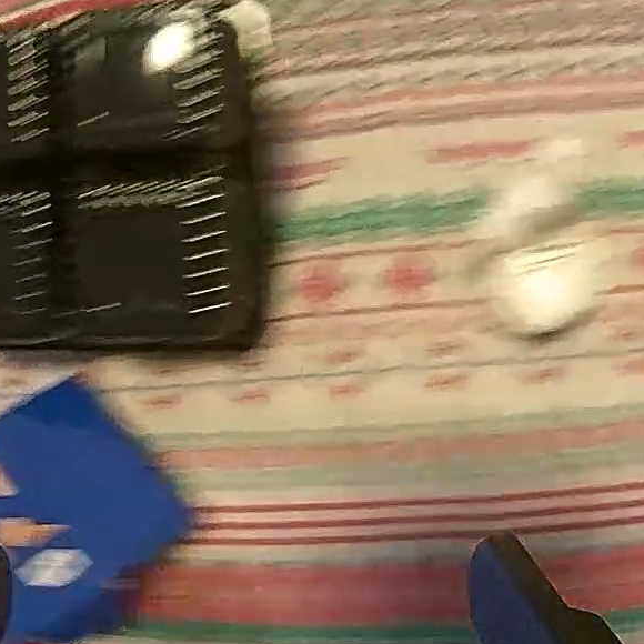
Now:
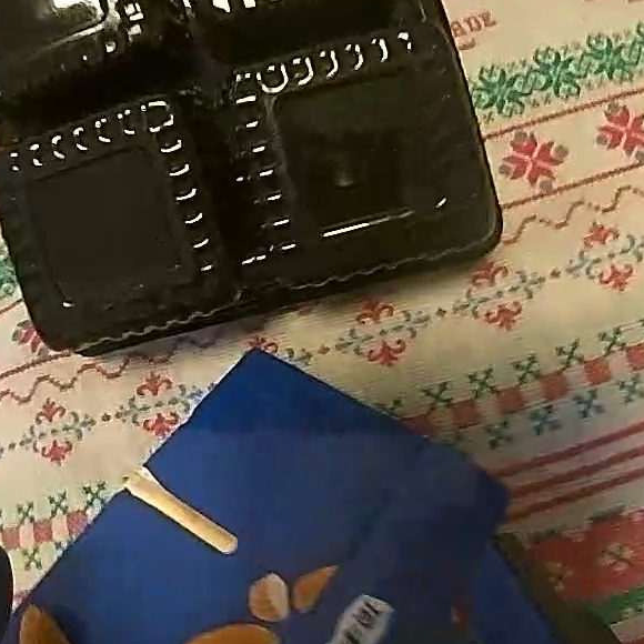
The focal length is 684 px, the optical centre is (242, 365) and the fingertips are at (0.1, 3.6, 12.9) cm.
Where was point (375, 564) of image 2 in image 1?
[82, 535]
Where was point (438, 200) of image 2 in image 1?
[186, 303]
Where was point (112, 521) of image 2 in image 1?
out of view
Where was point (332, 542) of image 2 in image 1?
[69, 515]
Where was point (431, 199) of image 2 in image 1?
[182, 302]
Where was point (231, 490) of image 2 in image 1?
[20, 464]
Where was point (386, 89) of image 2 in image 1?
[163, 220]
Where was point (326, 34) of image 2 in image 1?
[156, 170]
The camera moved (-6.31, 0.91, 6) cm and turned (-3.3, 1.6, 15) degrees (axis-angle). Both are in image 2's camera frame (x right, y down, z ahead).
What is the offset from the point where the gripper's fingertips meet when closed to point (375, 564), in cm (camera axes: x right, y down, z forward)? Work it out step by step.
Same point in image 1: (82, 535)
Lens distortion: small
Corrected for the turn = (82, 535) rotated by (3.3, -1.6, -15) degrees = (108, 533)
Shift in x = 108 - 375 = -267 px
Pixels from centre = 108 - 242 = -134 px
Depth = (focal length · move right - pixels from centre · move ahead) / shift = (684 · (-6.31) - (-134) · 6) / (-267) = (-4316.04 - (-804)) / (-267) = -3512.04 / (-267) = 13.2 cm
Right of the camera ≈ 2.7 cm
Down from the camera ≈ 4.0 cm
From the fingertips = (right, down, depth) - fingertips = (2.7, 4.0, 13.2) - (0.1, 3.6, 12.9) = (2.6, 0.4, 0.3) cm
If I closed now, would that point be between the fingertips? maybe
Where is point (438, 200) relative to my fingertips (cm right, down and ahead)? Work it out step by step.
Same point in image 1: (186, 303)
Lens distortion: small
Corrected for the turn = (186, 303) rotated by (3.3, -1.6, -15) degrees = (147, 283)
Shift in x = 147 - 438 = -291 px
Pixels from centre = 147 - 242 = -95 px
Depth = (focal length · move right - pixels from centre · move ahead) / shift = (684 · (-6.31) - (-95) · 6) / (-291) = (-4316.04 - (-570)) / (-291) = -3746.04 / (-291) = 12.9 cm
Right of the camera ≈ 3.9 cm
Down from the camera ≈ -3.3 cm
From the fingertips = (right, down, depth) - fingertips = (3.9, -3.3, 12.9) - (0.1, 3.6, 12.9) = (3.8, -6.9, 0.0) cm
If I closed now, would that point be between the fingertips? no
